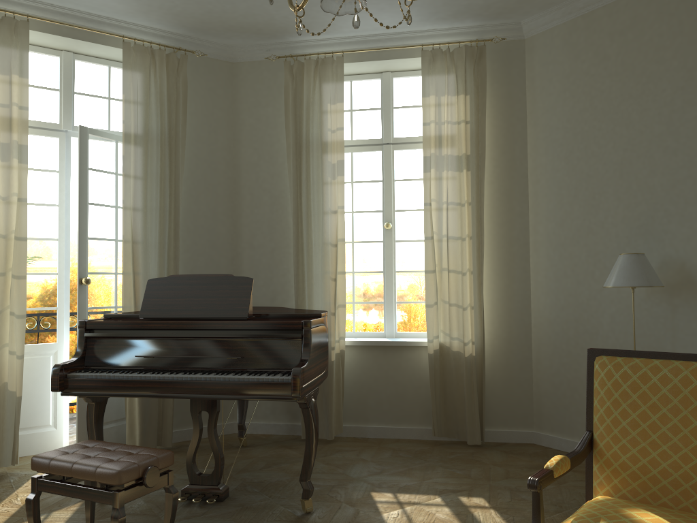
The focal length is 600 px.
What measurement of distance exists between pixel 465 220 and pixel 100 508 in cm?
343

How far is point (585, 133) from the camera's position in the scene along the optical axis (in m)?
4.78

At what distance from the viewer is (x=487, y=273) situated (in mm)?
5259

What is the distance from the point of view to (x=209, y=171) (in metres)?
5.57

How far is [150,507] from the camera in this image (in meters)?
3.73

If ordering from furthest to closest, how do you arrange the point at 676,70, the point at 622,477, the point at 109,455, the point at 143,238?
the point at 143,238
the point at 676,70
the point at 109,455
the point at 622,477

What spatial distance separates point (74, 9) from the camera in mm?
4859

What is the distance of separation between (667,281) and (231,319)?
3008 mm

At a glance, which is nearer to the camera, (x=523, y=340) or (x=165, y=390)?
(x=165, y=390)

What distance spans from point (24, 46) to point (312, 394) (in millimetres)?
3443

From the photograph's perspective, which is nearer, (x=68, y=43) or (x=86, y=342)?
(x=86, y=342)

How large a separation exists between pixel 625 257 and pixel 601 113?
1.27 meters

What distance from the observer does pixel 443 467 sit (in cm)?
448

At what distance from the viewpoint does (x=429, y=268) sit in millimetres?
5176

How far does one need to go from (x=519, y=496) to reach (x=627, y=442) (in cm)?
176

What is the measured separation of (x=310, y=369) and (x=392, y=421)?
212 centimetres

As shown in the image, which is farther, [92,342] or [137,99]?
[137,99]

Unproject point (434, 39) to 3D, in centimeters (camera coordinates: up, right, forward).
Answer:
(198, 77, 537)

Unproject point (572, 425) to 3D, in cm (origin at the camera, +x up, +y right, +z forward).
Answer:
(-132, 179, 484)

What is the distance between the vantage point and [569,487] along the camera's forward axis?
401cm

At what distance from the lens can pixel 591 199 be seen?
4.72 metres

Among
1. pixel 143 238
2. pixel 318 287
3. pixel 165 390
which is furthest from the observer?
pixel 318 287

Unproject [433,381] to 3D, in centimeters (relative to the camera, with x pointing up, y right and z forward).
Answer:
(-101, 72, 511)
